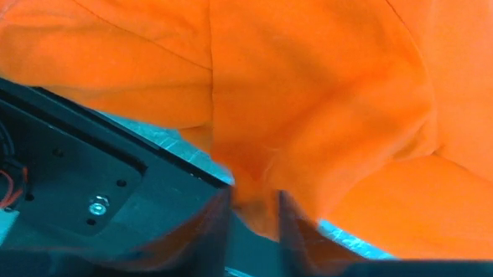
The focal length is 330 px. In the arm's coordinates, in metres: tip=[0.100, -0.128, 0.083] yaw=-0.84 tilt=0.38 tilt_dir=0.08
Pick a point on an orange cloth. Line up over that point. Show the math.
Orange cloth: pixel (362, 84)
Spot straight below the gripper: (235, 135)
Error right in the picture: about 0.077 m
Error up in the picture: about 0.028 m
Picture right, in the arm's axes = (cos(yaw), sin(yaw)) = (cos(-0.84), sin(-0.84)) = (0.667, -0.745)
Picture up, in the arm's axes = (-sin(yaw), cos(yaw)) = (0.745, 0.667)
Move = error right * picture right + error up * picture up = 0.077 * (0.667, -0.745) + 0.028 * (0.745, 0.667) = (0.072, -0.039) m
Goal = tip + move = (0.100, -0.128) + (0.072, -0.039) = (0.172, -0.167) m
Distance to move = sqrt(0.072^2 + (-0.039)^2) = 0.082 m
Lined up to begin with (within 0.02 m)? 0.082 >= 0.02, so no
